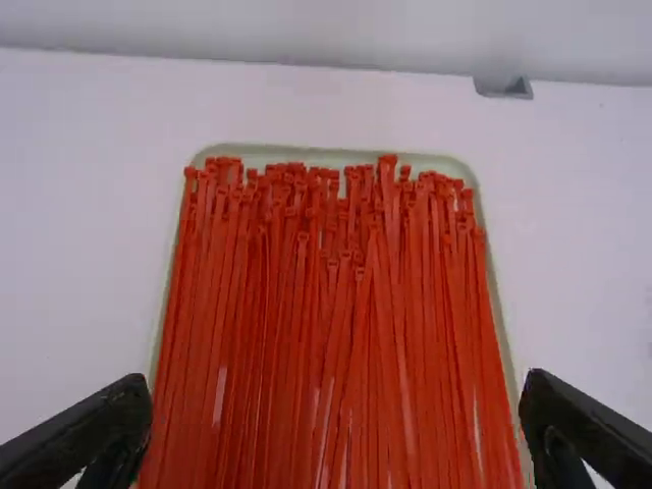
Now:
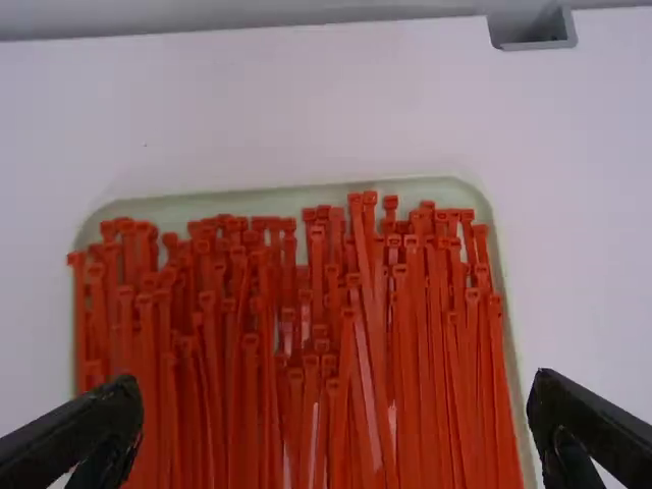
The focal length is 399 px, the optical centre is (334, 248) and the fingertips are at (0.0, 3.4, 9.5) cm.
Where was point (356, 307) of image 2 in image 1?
[379, 223]
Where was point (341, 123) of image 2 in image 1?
[374, 121]
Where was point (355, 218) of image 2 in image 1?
[381, 170]
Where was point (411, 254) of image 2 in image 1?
[419, 195]
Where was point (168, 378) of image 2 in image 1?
[243, 249]
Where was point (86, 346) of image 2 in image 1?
[187, 226]
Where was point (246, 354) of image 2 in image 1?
[299, 244]
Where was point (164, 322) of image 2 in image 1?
[245, 215]
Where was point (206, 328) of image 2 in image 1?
[273, 223]
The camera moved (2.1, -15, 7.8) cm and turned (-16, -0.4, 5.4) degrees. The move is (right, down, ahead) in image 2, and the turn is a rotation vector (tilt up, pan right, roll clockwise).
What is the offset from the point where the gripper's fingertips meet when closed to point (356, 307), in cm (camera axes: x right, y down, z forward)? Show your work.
Same point in image 1: (379, 223)
Lens distortion: small
Corrected for the turn = (379, 223) rotated by (16, 0.4, -5.4) degrees = (376, 101)
Disparity in y = 101 - 307 = -206 px
Pixels from centre = 101 - 248 = -147 px
Depth = (focal length × move down - pixels from centre × move ahead) / disparity = (399 × (-15) - (-147) × 7.8) / (-206) = (-5985 - (-1146.6)) / (-206) = -4838.4 / (-206) = 23.5 cm
Right of the camera = (x - centre x) × depth / focal length = (356 - 334) × 23.5 / 399 = 1.3 cm
Down from the camera = (y - centre y) × depth / focal length = (307 - 248) × 23.5 / 399 = 3.5 cm
Offset = (right, down, depth) - fingertips = (1.3, 3.5, 23.5) - (0.0, 3.4, 9.5) = (1.3, 0.1, 14.0) cm
Would closing now pinch that exact spot? no
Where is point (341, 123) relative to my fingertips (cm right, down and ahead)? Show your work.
Same point in image 1: (374, 121)
Lens distortion: small
Corrected for the turn = (374, 121) rotated by (16, 0.4, -5.4) degrees = (363, -22)
Disparity in y = -22 - 123 = -145 px
Pixels from centre = -22 - 248 = -270 px
Depth = (focal length × move down - pixels from centre × move ahead) / disparity = (399 × (-15) - (-270) × 7.8) / (-145) = (-5985 - (-2106)) / (-145) = -3879 / (-145) = 26.8 cm
Right of the camera = (x - centre x) × depth / focal length = (341 - 334) × 26.8 / 399 = 0.5 cm
Down from the camera = (y - centre y) × depth / focal length = (123 - 248) × 26.8 / 399 = -8.4 cm
Offset = (right, down, depth) - fingertips = (0.5, -8.4, 26.8) - (0.0, 3.4, 9.5) = (0.5, -11.8, 17.3) cm
Would closing now pinch that exact spot? no
